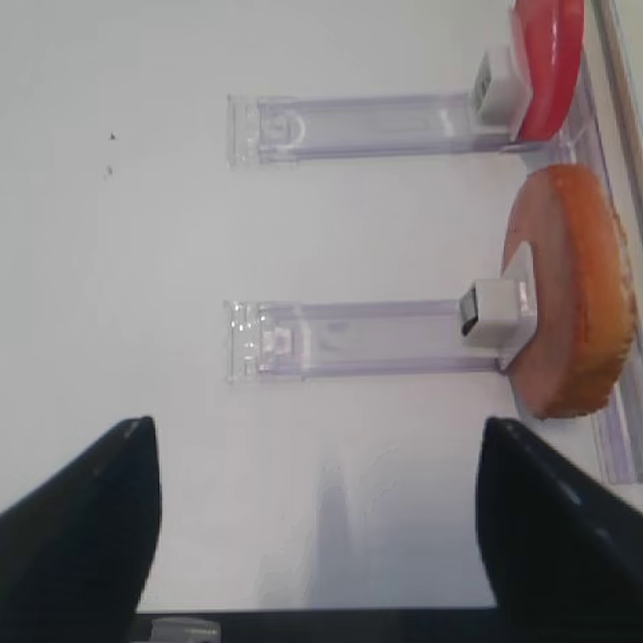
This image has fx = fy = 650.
**Question:** Sideways and up-down adjustment to point the claw at the tomato slice located at [551, 23]? I need it in inches.
**Answer:** right: 3.9 in, up: 2.9 in

**Question:** How far forward, along the gripper's axis, is the tomato slice located at [551, 23] from the tips of the jaws? I need it in inches.
**Answer:** 7.6 in

